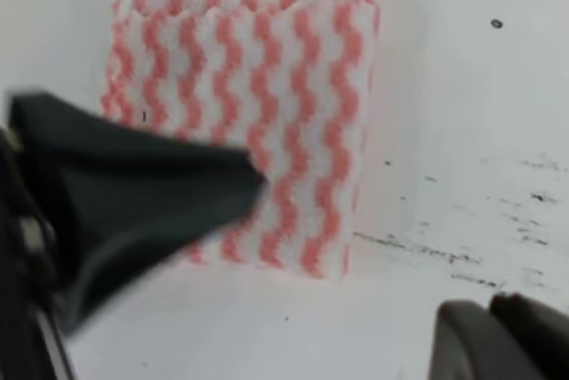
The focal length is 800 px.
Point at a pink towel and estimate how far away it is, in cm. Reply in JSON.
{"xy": [263, 68], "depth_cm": 30.5}
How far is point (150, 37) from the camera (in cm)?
32.2
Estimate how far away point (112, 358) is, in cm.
30.1
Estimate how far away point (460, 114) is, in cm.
28.3
